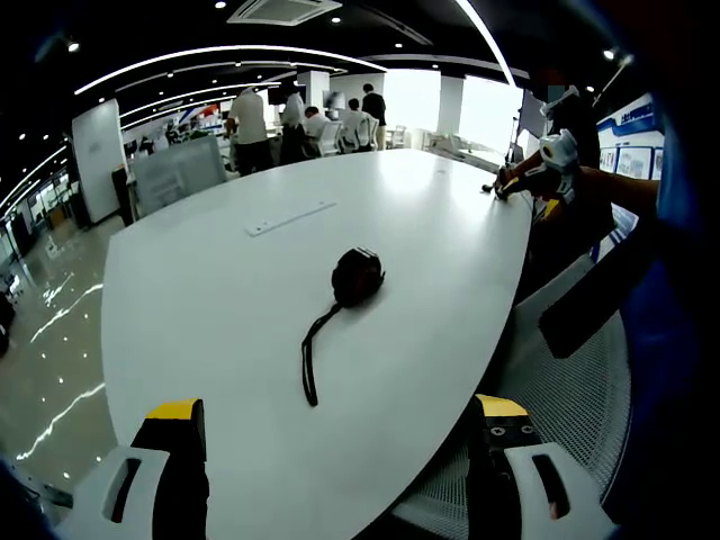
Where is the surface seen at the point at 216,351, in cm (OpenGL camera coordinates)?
(-19.6, -10.0, -31.3)

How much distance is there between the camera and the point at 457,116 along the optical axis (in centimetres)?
369.6

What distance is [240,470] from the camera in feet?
0.627

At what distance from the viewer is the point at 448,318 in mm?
376

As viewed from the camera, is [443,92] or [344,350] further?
[443,92]

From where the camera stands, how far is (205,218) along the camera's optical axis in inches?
25.62

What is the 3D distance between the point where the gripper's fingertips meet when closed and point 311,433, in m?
0.174

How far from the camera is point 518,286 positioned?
46.0 centimetres

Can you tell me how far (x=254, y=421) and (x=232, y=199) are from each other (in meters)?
0.768

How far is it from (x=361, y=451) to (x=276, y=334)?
8.15 inches

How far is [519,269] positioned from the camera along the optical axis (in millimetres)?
497

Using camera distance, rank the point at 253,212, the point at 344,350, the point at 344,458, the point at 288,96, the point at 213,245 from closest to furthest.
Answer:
1. the point at 344,458
2. the point at 344,350
3. the point at 213,245
4. the point at 253,212
5. the point at 288,96

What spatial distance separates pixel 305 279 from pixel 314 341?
14.0 cm

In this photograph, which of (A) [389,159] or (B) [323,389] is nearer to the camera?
(B) [323,389]

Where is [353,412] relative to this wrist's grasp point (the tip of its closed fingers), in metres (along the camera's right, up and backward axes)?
(0.005, -0.096, -0.145)

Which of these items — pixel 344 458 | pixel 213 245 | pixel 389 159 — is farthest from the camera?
pixel 389 159

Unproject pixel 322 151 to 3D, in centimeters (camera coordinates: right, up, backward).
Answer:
(-37.7, 206.4, -327.1)

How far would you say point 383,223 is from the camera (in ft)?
2.043

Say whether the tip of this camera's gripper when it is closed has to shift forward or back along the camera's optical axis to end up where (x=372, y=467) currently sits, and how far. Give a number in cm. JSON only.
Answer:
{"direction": "forward", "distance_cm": 9.3}

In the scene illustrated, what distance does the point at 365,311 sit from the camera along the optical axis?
1.269 feet

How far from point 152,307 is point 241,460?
0.354m

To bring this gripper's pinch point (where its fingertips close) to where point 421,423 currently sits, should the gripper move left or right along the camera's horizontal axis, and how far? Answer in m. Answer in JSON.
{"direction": "right", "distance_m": 0.088}

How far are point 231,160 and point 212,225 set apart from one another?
3419 mm

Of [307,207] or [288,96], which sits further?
[288,96]

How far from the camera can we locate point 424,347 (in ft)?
1.093

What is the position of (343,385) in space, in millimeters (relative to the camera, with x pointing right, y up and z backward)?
(-4, -129, -288)

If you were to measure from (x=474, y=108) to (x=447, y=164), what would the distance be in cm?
391.7
